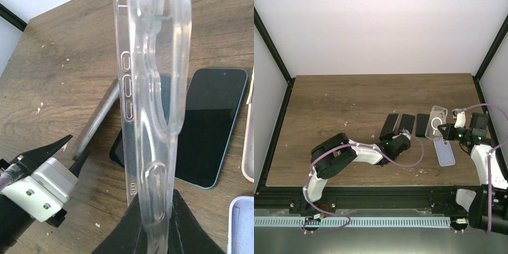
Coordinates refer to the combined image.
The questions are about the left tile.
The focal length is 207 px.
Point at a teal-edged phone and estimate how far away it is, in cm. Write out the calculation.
Position in the image: (208, 127)
Edge pixels: (189, 182), (223, 68)
Size in the image = sqrt((223 - 189)^2 + (182 - 68)^2) = 119 px
True size: about 14.7 cm
Depth = focal length * true size / size in the image = 207 * 14.7 / 119 = 25.6 cm
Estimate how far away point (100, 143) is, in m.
0.338
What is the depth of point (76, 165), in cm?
27.7
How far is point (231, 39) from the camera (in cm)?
27.9
